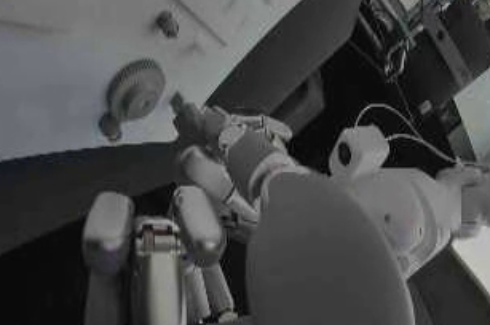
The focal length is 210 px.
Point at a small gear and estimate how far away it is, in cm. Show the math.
Location: (144, 85)
Opposite edges: (117, 126), (150, 60)
Apparent size = √((150 - 117)² + (126 - 60)²) = 74 px
Real size ≈ 6.5 cm
Distance = focal length · real size / apparent size = 210 · 6.5 / 74 = 18.4 cm
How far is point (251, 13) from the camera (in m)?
0.206
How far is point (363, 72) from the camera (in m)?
2.443
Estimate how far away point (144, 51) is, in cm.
16.2
